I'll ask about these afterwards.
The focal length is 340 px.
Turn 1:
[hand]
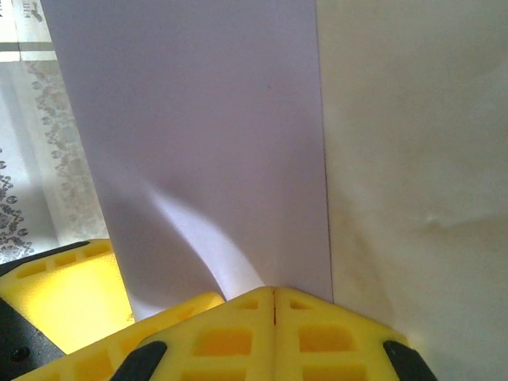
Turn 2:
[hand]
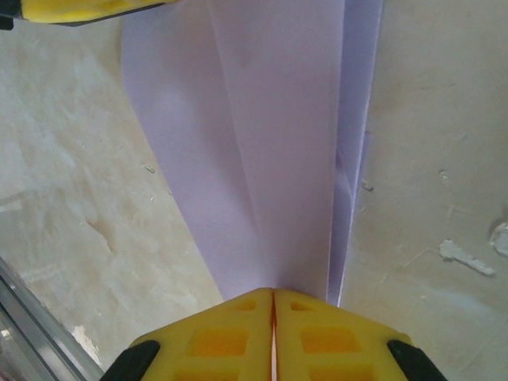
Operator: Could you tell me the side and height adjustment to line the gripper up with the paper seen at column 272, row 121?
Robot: left by 0.000m, then up by 0.046m
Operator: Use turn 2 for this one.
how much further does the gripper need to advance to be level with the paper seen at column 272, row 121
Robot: 0.021m
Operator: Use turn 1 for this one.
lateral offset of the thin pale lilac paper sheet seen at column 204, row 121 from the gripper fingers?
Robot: left by 0.018m
